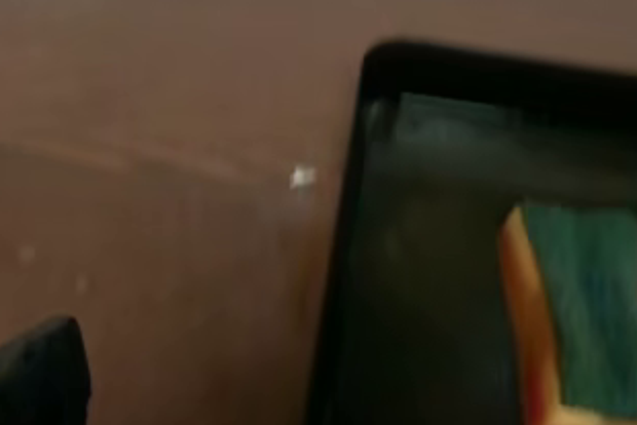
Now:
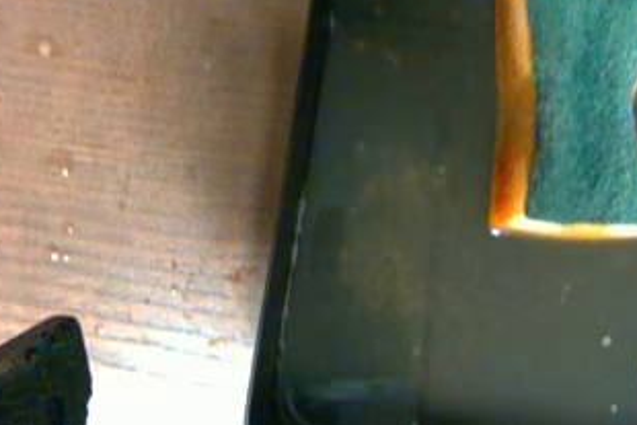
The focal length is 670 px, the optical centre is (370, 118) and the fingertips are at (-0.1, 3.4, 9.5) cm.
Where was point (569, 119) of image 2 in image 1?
[586, 316]
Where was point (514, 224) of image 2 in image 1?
out of view
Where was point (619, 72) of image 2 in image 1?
[621, 278]
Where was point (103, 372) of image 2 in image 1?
out of view
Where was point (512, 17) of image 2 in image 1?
[514, 243]
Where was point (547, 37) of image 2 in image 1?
[548, 250]
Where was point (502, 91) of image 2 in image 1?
[516, 314]
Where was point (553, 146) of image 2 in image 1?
[577, 339]
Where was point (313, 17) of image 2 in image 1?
[335, 250]
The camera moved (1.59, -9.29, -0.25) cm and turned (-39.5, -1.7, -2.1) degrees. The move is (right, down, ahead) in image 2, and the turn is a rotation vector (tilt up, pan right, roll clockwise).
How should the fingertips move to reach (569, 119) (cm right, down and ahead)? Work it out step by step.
Match in image 1: (586, 316)
Lens distortion: small
Without the rotation = (586, 316) rotated by (39.5, 1.7, 2.1) degrees = (619, -158)
Disparity in y = -158 − 119 = -277 px
Pixels from centre = -158 − 118 = -276 px
Depth = (focal length × move down − pixels from centre × move ahead) / disparity = (670 × (-9.29) − (-276) × (-0.25)) / (-277) = (-6224.3 − 69) / (-277) = -6293.3 / (-277) = 22.7 cm
Right of the camera = (x − centre x) × depth / focal length = (569 − 370) × 22.7 / 670 = 6.7 cm
Down from the camera = (y − centre y) × depth / focal length = (119 − 118) × 22.7 / 670 = 0.0 cm
Offset = (right, down, depth) − fingertips = (6.7, 0.0, 22.7) − (-0.1, 3.4, 9.5) = (6.8, -3.4, 13.2) cm
Between the fingers? no
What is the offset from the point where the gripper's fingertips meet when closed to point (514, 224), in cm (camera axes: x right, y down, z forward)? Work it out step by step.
Match in image 1: out of view, so can't triangulate
Depth ≈ 23.1 cm
Right of the camera = (x − centre x) × depth / focal length = (514 − 370) × 23.1 / 670 = 5.0 cm
Down from the camera = (y − centre y) × depth / focal length = (224 − 118) × 23.1 / 670 = 3.7 cm
Offset = (right, down, depth) − fingertips = (5.0, 3.7, 23.1) − (-0.1, 3.4, 9.5) = (5.1, 0.3, 13.6) cm
Between the fingers? no
